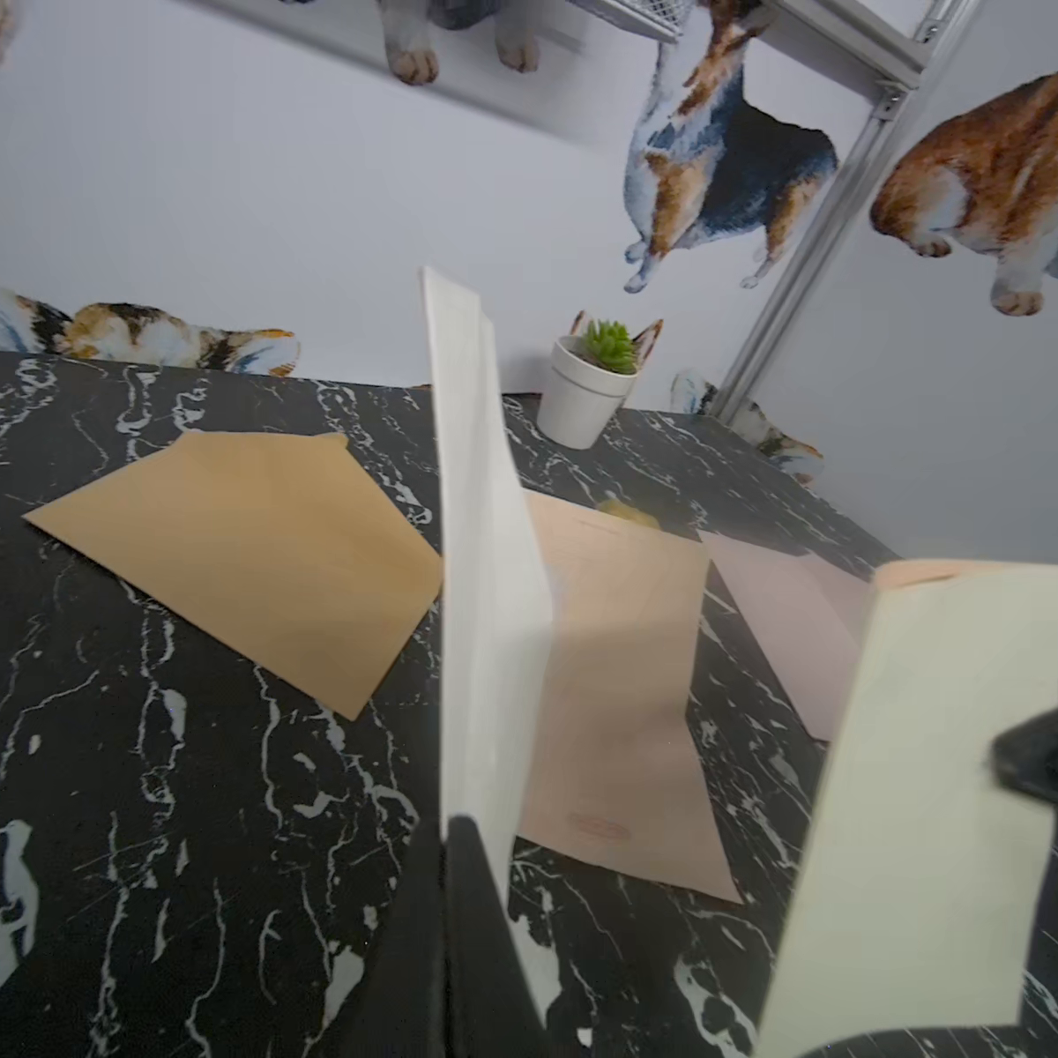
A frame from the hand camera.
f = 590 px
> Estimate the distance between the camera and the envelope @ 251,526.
0.380 m.
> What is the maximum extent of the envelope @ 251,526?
0.213 m.
